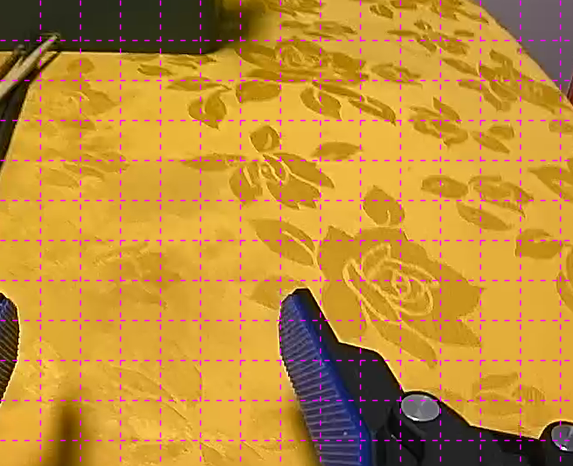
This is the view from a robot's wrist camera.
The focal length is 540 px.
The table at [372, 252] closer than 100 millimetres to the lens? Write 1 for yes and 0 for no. 0
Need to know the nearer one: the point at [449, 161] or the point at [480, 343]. the point at [480, 343]
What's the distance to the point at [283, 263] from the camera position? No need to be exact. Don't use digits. one hundred ninety-two millimetres
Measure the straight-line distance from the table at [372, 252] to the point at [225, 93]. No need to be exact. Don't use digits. one hundred twenty-seven millimetres
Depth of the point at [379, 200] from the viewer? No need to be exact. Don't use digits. two hundred twenty-four millimetres
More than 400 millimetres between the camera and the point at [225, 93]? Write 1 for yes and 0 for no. 0
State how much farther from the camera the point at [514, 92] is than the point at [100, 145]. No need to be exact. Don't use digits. eighty-three millimetres
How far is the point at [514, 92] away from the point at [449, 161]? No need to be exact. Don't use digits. one hundred eight millimetres
